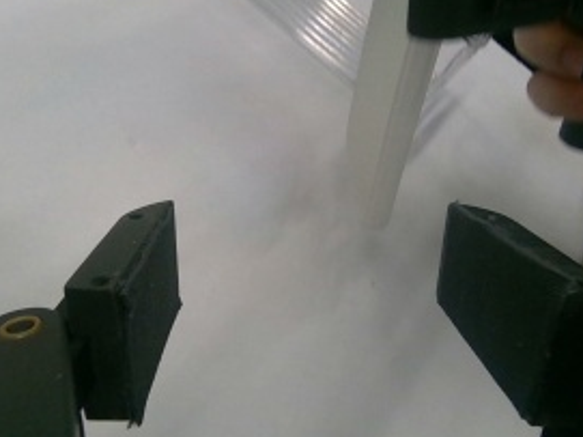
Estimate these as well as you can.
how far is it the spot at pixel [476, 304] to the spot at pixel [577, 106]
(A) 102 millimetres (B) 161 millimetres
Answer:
(B) 161 millimetres
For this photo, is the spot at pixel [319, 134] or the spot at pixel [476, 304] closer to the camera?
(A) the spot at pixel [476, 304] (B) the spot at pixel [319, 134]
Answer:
(A) the spot at pixel [476, 304]
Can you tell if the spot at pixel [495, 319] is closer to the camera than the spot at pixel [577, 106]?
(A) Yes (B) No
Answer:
(A) Yes
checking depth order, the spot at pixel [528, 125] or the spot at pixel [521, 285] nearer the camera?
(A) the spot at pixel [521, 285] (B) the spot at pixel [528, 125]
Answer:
(A) the spot at pixel [521, 285]
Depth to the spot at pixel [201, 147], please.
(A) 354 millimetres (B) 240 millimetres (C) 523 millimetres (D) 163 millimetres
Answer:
(B) 240 millimetres
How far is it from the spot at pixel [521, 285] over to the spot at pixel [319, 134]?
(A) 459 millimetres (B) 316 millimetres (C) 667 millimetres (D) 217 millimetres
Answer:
(D) 217 millimetres
